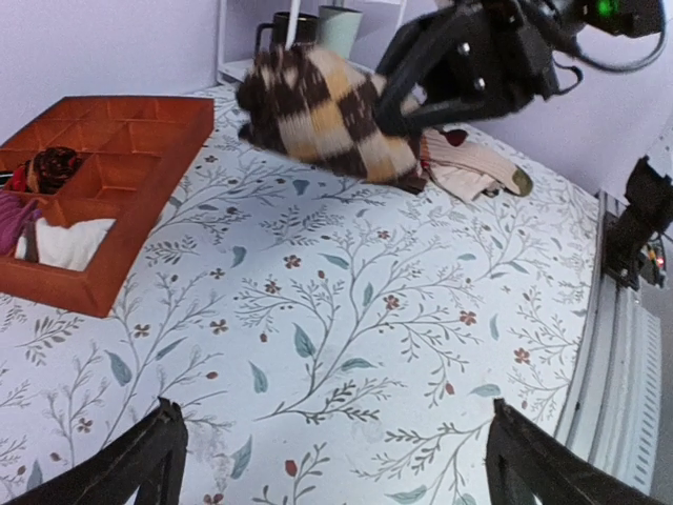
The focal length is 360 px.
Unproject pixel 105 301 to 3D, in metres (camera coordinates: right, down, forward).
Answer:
(-0.180, 0.042, 0.243)

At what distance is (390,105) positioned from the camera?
0.548 ft

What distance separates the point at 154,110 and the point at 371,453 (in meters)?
0.50

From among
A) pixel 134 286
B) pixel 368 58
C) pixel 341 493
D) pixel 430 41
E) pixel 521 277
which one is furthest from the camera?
pixel 368 58

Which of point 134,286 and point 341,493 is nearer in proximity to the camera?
point 341,493

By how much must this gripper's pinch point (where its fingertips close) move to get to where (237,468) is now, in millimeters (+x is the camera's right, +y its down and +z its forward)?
(-60, 86, 96)

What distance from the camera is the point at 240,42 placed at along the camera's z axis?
0.63 m

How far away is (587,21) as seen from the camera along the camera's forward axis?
182 mm

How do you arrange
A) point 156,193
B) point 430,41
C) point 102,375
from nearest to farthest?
point 430,41 < point 102,375 < point 156,193

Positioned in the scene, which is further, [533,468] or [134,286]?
[134,286]

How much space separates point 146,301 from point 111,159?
0.590 feet

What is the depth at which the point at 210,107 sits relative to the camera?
450 millimetres

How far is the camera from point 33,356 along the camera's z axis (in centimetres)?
20.5

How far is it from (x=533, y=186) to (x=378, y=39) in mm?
514

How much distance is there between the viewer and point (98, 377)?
0.690 ft

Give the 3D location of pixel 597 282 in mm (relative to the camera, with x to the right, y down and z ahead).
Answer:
(342, 45, 376)

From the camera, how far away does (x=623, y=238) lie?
1.338 ft

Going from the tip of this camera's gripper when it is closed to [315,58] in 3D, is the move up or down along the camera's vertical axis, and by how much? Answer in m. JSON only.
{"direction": "up", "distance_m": 0.134}

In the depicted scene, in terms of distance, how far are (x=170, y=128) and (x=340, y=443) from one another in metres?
0.39

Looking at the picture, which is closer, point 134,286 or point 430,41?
point 430,41

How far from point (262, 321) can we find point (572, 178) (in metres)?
0.68

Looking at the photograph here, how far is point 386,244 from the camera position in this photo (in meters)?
0.36

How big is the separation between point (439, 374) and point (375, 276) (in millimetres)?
108

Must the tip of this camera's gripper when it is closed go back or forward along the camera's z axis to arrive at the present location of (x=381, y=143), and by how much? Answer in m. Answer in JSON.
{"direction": "forward", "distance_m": 0.076}

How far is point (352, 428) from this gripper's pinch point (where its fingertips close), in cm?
14.7

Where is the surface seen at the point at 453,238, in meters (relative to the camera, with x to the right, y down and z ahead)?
(0.136, -0.010, 0.389)

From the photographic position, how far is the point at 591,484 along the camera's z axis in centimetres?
4.8
